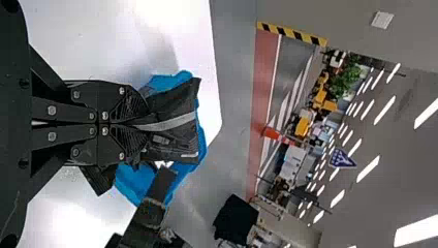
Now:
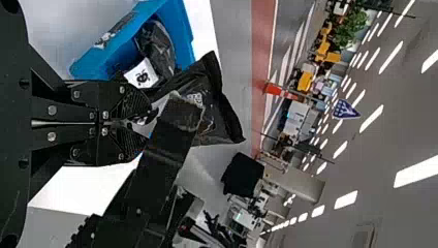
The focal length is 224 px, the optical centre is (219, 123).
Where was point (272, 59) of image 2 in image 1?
[271, 103]
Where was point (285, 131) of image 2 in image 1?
[281, 175]
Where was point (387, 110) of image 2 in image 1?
[383, 162]
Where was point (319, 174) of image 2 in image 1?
[316, 223]
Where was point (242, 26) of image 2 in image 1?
[244, 73]
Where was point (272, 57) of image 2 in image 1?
[271, 102]
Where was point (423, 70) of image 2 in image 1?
[415, 126]
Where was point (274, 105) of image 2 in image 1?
[271, 149]
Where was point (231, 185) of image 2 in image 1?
[223, 229]
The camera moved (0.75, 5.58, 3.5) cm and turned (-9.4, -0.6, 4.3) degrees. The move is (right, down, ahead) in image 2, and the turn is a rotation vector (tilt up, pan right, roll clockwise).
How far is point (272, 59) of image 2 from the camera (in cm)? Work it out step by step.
Match in image 1: (271, 103)
Lens distortion: small
With the camera's turn undone = (271, 103) rotated by (9.4, 0.6, -4.3) degrees = (272, 61)
Parallax in y = 61 − 59 = 2 px, too small to triangulate
Depth by eye ≈ 462.4 cm
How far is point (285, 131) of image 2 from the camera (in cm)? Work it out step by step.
Match in image 1: (281, 175)
Lens distortion: small
With the camera's turn undone = (281, 175) rotated by (9.4, 0.6, -4.3) degrees = (284, 133)
Parallax in y = 133 − 131 = 2 px, too small to triangulate
Depth by eye ≈ 881.1 cm
